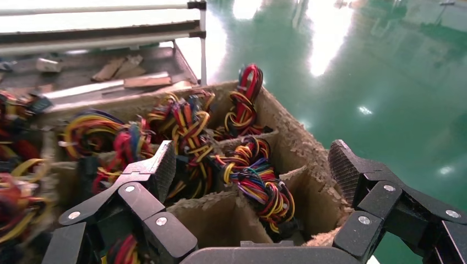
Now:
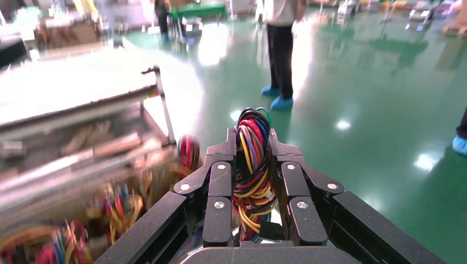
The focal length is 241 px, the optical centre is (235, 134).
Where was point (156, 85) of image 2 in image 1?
[199, 21]
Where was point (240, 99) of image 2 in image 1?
[267, 62]
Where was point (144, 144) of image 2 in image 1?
[174, 85]
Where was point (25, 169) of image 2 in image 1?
[58, 87]
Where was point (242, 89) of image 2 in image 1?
[273, 51]
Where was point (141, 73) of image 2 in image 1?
[187, 4]
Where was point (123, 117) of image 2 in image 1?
[154, 55]
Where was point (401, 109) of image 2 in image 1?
[436, 103]
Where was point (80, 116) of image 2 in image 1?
[120, 40]
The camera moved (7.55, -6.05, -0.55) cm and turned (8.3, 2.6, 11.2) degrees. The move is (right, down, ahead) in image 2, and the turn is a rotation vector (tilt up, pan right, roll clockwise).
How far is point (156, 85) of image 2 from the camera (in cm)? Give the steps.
Match in image 1: (199, 21)
Lens distortion: small
Without the rotation = (199, 21) rotated by (-8.3, -2.6, -11.2) degrees = (173, 70)
Parallax in x = 173 - 156 = 17 px
Pixels from centre = 173 - 235 = -62 px
Depth = (focal length * move right - pixels from centre * move ahead) / parallax = (241 * 7.55 - (-62) * (-0.55)) / 17 = (1819.55 - 34.1) / 17 = 1785.45 / 17 = 105.0 cm
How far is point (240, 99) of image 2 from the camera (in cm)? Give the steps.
Match in image 1: (267, 62)
Lens distortion: small
Without the rotation = (267, 62) rotated by (-8.3, -2.6, -11.2) degrees = (244, 95)
Parallax in x = 244 - 240 = 4 px, too small to triangulate
Depth by eye ≈ 251.9 cm
